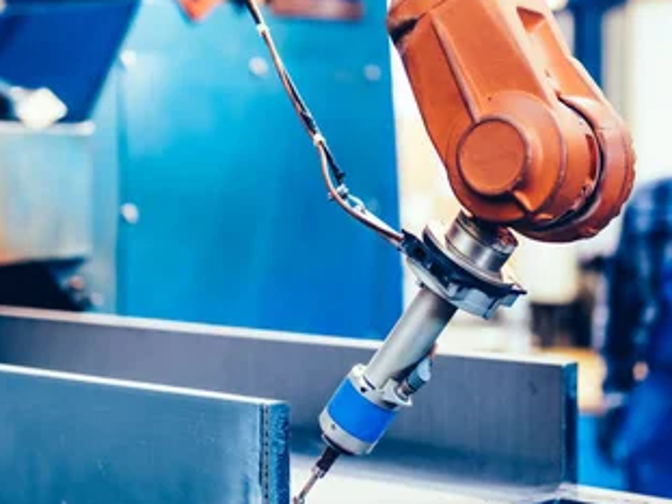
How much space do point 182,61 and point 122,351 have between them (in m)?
0.57

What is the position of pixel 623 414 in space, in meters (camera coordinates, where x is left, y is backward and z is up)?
(-0.58, -3.05, -0.32)

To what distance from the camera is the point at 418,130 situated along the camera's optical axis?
5084mm

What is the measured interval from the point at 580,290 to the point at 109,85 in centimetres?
317

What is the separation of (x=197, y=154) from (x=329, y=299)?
0.33 meters

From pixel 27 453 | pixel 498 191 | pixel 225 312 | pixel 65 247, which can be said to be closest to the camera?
pixel 498 191

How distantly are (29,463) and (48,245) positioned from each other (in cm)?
62

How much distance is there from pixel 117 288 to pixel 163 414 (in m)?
0.87

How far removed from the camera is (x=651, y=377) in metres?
2.98

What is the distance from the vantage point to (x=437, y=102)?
1095 mm

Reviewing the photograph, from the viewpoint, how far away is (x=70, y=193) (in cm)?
184

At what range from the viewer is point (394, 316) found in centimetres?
239

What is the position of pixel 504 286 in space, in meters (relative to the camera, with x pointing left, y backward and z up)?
(-0.12, -1.08, -0.02)

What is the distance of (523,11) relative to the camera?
1.09 meters

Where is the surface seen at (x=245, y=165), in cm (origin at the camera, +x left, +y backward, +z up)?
(13, -221, 13)

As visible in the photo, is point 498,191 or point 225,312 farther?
point 225,312

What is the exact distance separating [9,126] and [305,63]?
647 mm

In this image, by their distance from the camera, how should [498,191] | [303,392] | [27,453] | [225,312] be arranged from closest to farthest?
[498,191] < [27,453] < [303,392] < [225,312]

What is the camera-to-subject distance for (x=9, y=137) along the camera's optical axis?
5.72 feet

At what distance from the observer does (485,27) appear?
3.50 feet

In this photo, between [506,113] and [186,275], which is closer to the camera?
[506,113]

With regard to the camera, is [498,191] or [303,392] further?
[303,392]

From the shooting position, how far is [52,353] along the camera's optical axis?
1740 mm
